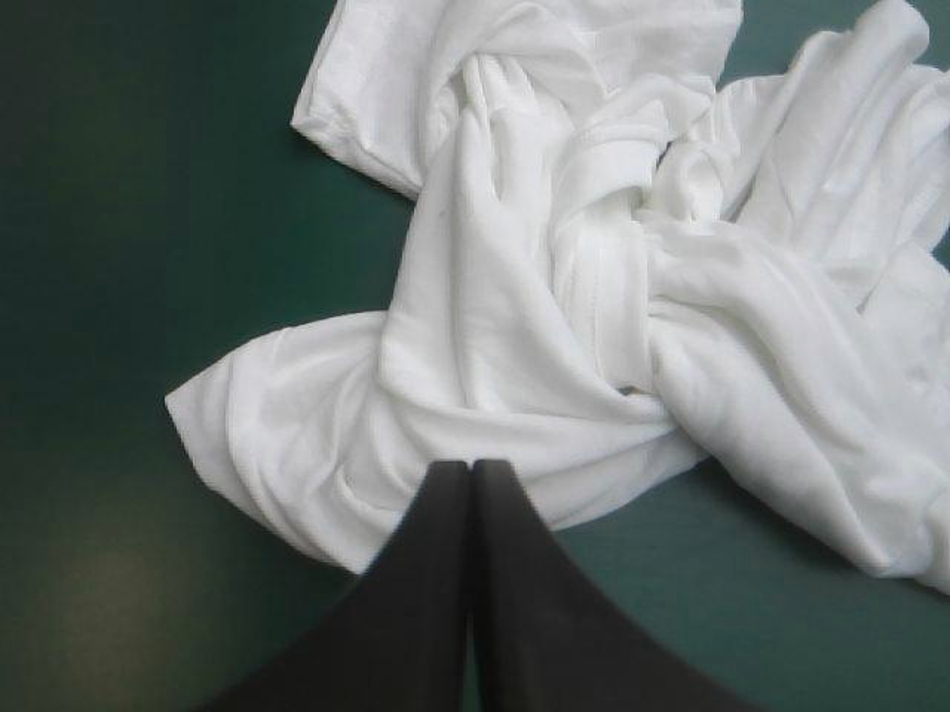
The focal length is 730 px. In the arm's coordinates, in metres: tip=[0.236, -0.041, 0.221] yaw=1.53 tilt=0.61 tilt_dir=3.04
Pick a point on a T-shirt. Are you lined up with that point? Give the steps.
T-shirt: at (594, 295)
Going straight down, the gripper lands at: (457, 508)
Gap right in the image: about 0.044 m
Gap up in the image: about 0.066 m
Image right, in the arm's axes = (cos(yaw), sin(yaw)) = (cos(1.53), sin(1.53)) = (0.041, 0.999)
Image up, in the arm's axes = (-sin(yaw), cos(yaw)) = (-0.999, 0.041)
Move = gap right * image right + gap up * image up = 0.044 * (0.041, 0.999) + 0.066 * (-0.999, 0.041) = (-0.064, 0.047) m
Goal = tip + move = (0.236, -0.041) + (-0.064, 0.047) = (0.172, 0.006) m
Length of the move = sqrt((-0.064)^2 + 0.047^2) = 0.079 m
Lined up (within 0.02 m)? 0.079 >= 0.02, so no
